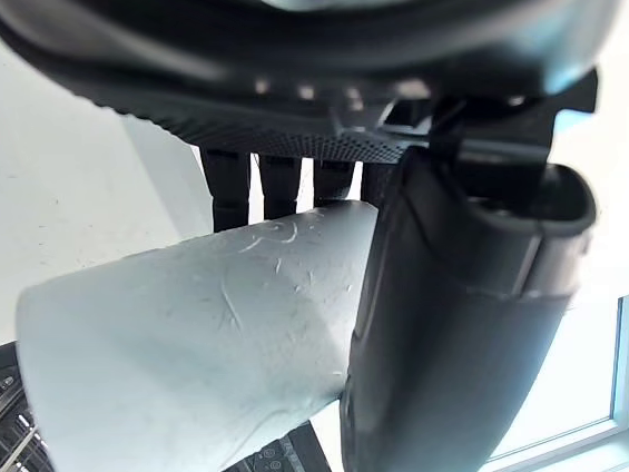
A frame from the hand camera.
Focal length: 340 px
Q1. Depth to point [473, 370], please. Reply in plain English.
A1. 5 centimetres or so.

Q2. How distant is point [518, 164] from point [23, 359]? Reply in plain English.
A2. The distance is about 10 centimetres.

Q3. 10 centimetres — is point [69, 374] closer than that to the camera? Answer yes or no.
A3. yes

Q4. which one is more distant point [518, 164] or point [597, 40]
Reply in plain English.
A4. Point [597, 40] is farther.

